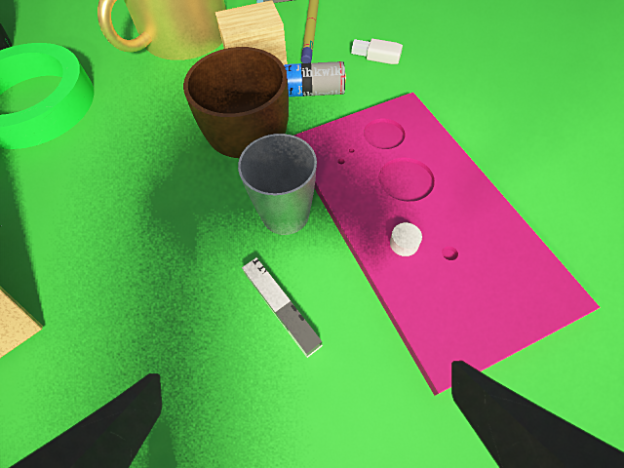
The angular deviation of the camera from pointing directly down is 30°.
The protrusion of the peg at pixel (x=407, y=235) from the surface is 0.011 metres.
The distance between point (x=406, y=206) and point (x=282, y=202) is 0.092 metres.
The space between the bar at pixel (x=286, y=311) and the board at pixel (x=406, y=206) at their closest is 0.045 metres.
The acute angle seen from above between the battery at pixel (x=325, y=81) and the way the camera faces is 89°.
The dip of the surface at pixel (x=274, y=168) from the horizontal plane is 83°.
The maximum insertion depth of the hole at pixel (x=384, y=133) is 0.004 metres.
